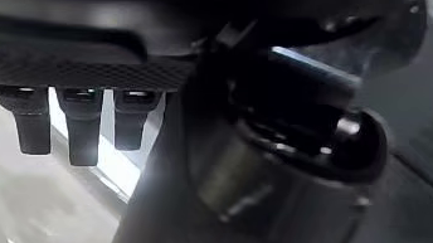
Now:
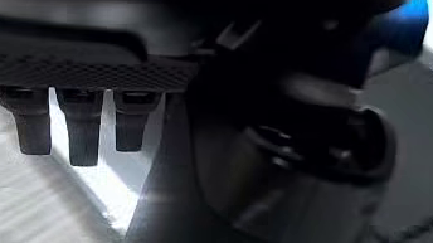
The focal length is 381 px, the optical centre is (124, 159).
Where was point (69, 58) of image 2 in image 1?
on the gripper
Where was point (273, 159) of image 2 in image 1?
on the gripper
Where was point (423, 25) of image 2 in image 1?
on the gripper
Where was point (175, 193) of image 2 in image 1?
on the gripper
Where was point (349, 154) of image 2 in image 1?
on the gripper
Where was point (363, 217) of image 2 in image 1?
on the gripper
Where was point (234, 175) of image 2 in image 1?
on the gripper
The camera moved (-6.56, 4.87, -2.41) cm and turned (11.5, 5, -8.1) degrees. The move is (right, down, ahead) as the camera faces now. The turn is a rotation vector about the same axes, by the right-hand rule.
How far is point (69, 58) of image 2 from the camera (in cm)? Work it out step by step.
Same point in image 1: it moves with the camera, so can't triangulate
Depth by eye ≈ 7.0 cm
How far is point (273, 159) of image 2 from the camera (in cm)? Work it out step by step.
Same point in image 1: it moves with the camera, so can't triangulate
Depth by eye ≈ 5.9 cm
